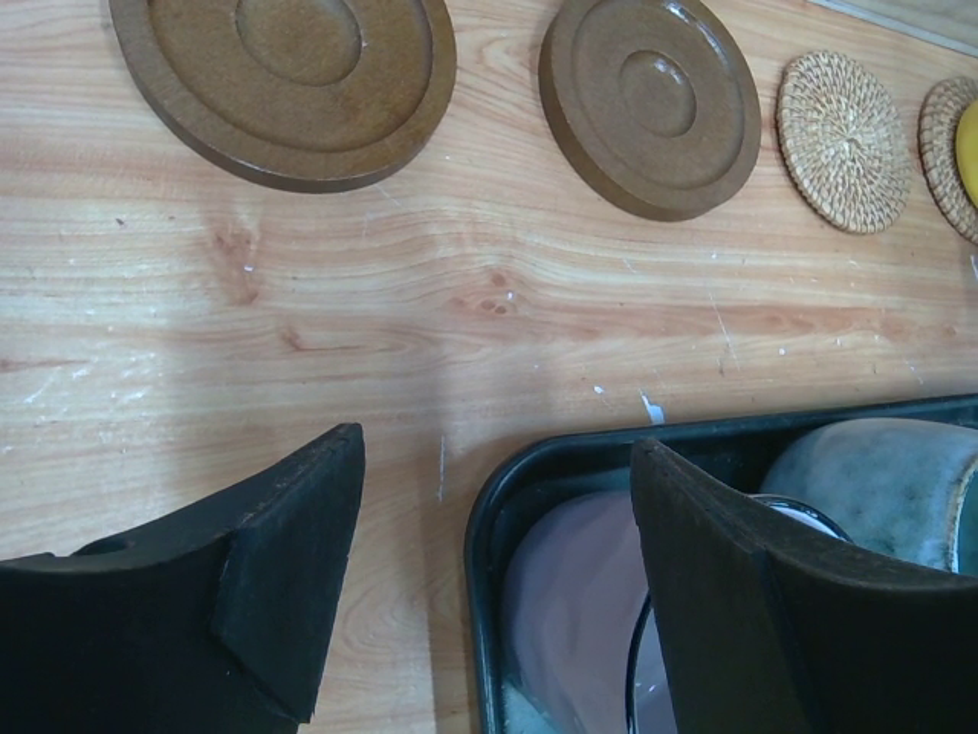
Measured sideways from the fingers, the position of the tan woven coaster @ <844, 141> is 6.9 inches to the right.
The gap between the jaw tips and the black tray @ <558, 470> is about 2.9 inches.
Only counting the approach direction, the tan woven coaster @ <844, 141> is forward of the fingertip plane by 8.3 inches.
